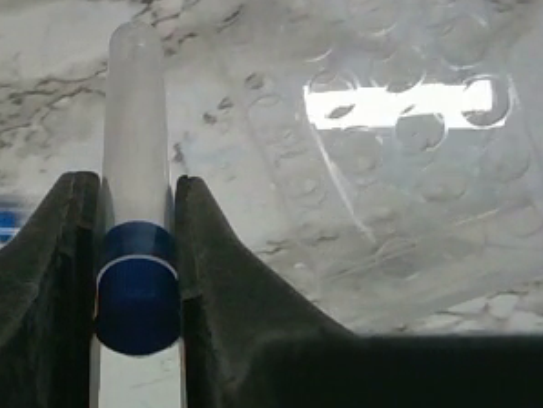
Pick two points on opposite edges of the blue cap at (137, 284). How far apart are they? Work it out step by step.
Physical size ≈ 2.0 cm
Opposite edges: (137, 223), (137, 356)
Size in the image = 356 - 223 = 133 px
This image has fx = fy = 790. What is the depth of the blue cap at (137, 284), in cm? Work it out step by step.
Distance = focal length * physical size / size in the image = 790 * 2.0 / 133 = 11.9 cm
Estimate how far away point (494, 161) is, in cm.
26.1
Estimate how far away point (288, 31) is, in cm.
25.2
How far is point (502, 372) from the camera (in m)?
0.03
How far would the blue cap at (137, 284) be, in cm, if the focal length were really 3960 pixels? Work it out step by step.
Distance = focal length * physical size / size in the image = 3960 * 2.0 / 133 = 59.5 cm
